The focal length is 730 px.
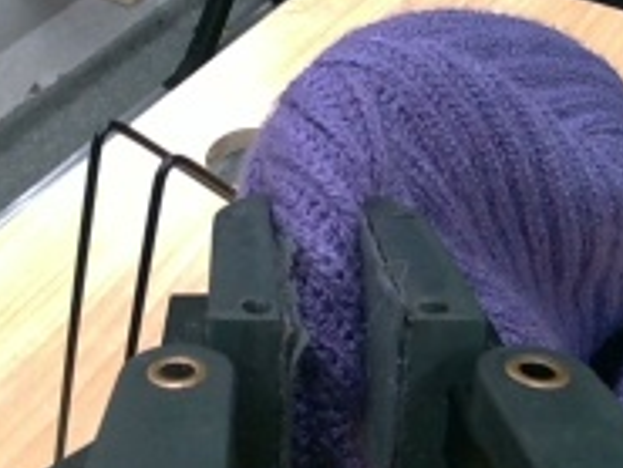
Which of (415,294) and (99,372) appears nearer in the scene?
(415,294)

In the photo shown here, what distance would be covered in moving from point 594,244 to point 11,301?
31.9 centimetres

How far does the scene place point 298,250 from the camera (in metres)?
0.100

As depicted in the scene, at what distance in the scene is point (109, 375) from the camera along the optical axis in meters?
0.353

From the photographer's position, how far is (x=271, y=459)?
82 millimetres

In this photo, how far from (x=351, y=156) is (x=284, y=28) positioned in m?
0.440

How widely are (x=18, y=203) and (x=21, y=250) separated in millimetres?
889

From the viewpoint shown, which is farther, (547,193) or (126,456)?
(547,193)

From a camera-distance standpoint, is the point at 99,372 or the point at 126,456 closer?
the point at 126,456

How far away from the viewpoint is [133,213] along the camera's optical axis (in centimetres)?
42.1

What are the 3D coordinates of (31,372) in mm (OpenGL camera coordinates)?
(-141, -70, -358)

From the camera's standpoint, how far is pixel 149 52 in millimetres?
1498

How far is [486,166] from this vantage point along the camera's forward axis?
133 mm

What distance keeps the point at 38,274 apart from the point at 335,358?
1.117ft

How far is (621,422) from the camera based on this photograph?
0.216 ft

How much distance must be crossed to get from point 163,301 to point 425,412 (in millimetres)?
311

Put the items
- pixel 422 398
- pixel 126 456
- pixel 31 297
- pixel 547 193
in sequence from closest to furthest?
pixel 126 456
pixel 422 398
pixel 547 193
pixel 31 297

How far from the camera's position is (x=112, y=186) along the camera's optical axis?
0.437m

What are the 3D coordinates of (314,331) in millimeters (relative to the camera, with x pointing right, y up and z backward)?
(0, -13, -95)

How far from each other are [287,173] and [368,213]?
1.7 cm

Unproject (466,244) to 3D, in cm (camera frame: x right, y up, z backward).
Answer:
(2.7, -0.2, -13.4)

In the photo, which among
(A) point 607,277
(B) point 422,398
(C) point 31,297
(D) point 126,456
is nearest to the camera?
(D) point 126,456

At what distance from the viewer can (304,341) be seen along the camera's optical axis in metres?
0.094
